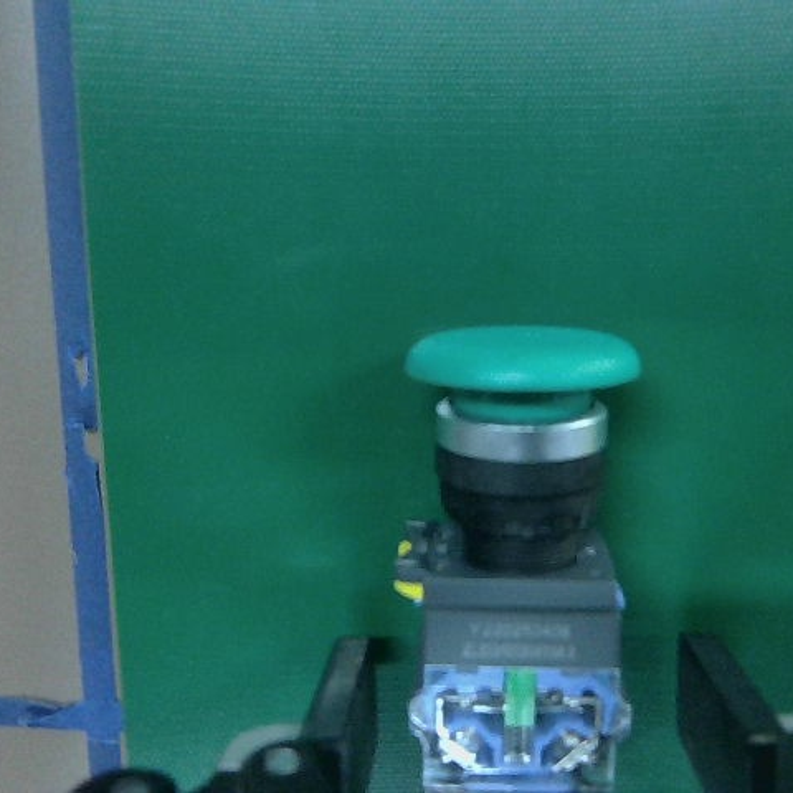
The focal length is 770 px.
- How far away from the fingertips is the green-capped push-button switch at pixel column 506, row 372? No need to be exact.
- 0.07 m.
